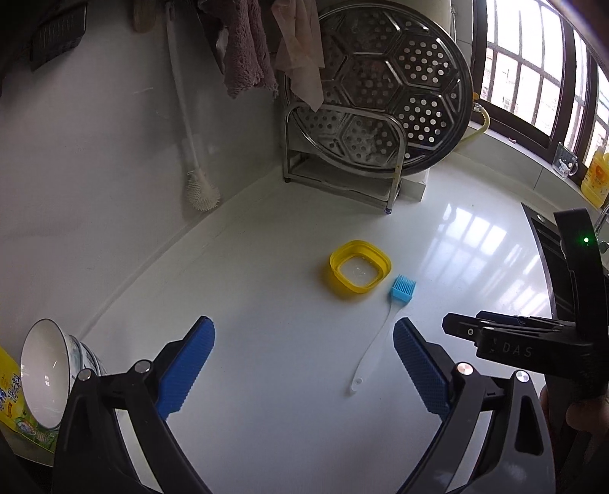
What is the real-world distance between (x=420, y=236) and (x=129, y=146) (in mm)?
425

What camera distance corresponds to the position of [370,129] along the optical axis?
316mm

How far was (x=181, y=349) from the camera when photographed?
0.080 meters

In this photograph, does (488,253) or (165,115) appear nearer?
(165,115)

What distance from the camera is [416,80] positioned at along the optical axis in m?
0.236

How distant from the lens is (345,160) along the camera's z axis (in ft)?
1.225

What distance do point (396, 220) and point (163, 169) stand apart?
0.362 m

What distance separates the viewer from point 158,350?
0.217m

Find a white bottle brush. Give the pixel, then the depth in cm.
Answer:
[202, 190], 28.5 cm

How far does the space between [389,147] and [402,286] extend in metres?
0.212

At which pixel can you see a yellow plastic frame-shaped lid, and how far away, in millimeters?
(360, 266), 306 millimeters

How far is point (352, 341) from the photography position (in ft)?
0.771

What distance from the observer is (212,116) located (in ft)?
0.836

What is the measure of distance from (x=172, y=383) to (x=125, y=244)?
0.235 metres

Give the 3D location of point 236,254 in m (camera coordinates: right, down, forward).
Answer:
(-0.096, 0.000, 0.323)

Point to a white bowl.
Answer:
(46,372)

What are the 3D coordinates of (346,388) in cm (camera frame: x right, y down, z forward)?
(4.2, 13.2, 19.9)

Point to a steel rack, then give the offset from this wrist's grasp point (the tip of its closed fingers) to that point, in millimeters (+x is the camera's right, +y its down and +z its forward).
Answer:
[343, 179], offset (74, -178, 289)

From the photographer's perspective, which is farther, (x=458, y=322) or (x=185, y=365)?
(x=458, y=322)

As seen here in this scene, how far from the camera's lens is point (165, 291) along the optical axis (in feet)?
0.903

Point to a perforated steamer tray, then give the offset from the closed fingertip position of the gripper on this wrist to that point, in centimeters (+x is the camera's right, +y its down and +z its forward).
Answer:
[381,95], offset (11.6, -27.5, 14.7)

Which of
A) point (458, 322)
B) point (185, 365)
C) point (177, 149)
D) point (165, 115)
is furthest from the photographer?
point (177, 149)
